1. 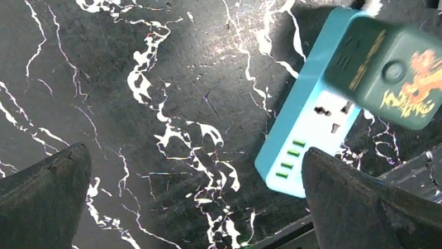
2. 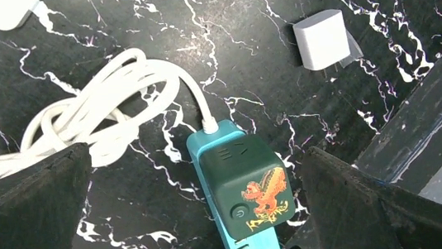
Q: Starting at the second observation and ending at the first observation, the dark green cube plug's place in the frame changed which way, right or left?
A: Right
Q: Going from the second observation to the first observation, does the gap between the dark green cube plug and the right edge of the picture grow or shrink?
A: Shrink
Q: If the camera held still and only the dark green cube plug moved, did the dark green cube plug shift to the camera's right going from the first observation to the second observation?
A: No
